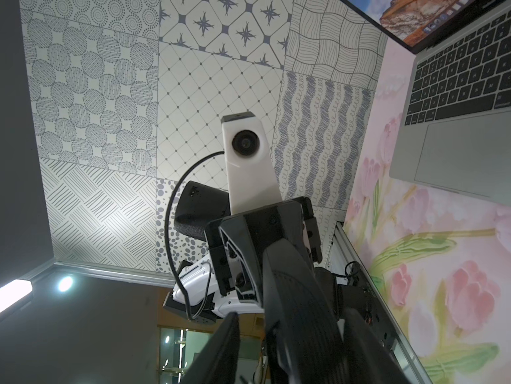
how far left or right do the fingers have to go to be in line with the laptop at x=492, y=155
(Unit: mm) Right: 221 mm.
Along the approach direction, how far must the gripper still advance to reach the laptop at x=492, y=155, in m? 0.177 m.
